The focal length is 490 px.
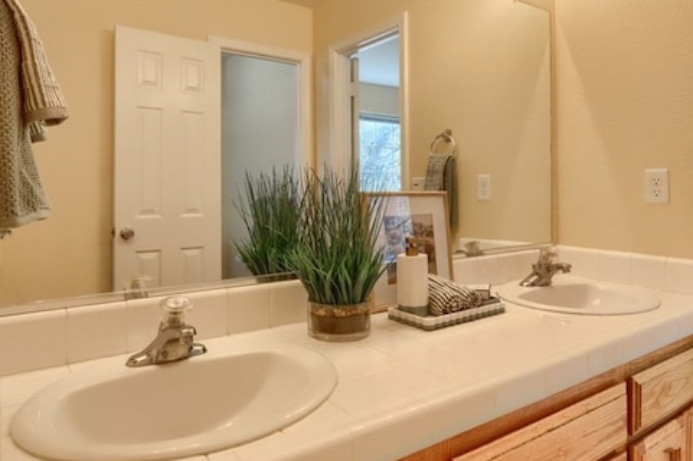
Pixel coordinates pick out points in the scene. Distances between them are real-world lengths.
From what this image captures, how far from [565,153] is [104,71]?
5.02ft

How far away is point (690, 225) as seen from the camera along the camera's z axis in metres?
1.46

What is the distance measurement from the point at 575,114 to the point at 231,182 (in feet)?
4.20

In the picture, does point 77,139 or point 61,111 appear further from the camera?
point 77,139

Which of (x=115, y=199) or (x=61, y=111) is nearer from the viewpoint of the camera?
(x=61, y=111)

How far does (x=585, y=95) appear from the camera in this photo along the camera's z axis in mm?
1727

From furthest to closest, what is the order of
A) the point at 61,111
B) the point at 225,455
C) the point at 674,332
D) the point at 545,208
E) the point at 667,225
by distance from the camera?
the point at 545,208 → the point at 667,225 → the point at 674,332 → the point at 61,111 → the point at 225,455

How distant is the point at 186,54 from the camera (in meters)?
1.14

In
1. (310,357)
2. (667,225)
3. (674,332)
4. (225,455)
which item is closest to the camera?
(225,455)

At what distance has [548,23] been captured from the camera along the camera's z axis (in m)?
1.82

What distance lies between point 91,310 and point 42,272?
12 centimetres

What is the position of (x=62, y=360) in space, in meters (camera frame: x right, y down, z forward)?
(-0.54, 0.25, 0.97)

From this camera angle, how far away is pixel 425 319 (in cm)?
116

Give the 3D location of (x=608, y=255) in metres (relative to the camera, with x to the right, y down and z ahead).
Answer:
(0.90, 0.09, 1.68)

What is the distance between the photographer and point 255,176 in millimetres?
1241

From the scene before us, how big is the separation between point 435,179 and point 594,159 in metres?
0.61

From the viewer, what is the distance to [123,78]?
1.07 m

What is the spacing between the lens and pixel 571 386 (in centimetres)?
96

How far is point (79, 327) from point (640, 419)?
121cm

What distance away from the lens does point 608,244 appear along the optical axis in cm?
169

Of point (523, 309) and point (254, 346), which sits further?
point (523, 309)

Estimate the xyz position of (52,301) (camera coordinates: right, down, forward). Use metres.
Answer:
(-0.58, 0.14, 0.99)

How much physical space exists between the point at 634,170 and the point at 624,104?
0.73ft
